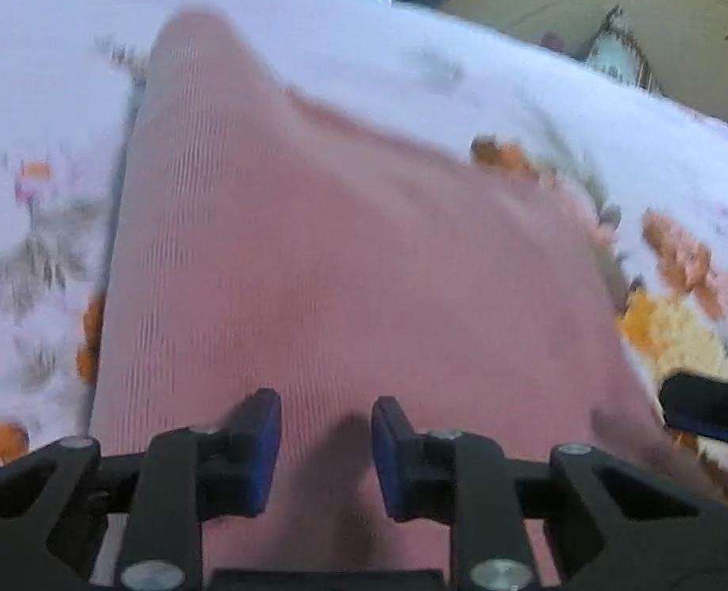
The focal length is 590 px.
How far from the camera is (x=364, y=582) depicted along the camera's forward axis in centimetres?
6.2

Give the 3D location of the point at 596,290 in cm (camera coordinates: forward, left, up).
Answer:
(26.8, -11.3, 0.1)

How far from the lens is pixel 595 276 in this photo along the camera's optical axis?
0.277m

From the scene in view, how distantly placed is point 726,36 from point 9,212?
1799mm

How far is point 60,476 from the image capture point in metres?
0.079

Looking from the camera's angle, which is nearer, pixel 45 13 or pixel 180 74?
pixel 180 74

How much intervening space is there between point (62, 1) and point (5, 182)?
16.2 centimetres

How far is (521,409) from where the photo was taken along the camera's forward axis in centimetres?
19.8

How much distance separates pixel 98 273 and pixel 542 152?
0.983 feet

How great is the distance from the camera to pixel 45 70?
0.228 meters

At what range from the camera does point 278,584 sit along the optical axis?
2.42 inches

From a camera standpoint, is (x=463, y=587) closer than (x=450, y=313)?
Yes

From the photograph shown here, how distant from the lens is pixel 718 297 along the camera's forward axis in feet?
1.183

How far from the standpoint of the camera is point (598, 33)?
1315mm

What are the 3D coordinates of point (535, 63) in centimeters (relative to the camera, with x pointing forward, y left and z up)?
(47.0, -15.3, 20.2)

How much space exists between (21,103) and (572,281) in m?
0.261

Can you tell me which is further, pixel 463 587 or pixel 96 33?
pixel 96 33

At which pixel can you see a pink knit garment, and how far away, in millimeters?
(327, 237), 196 millimeters
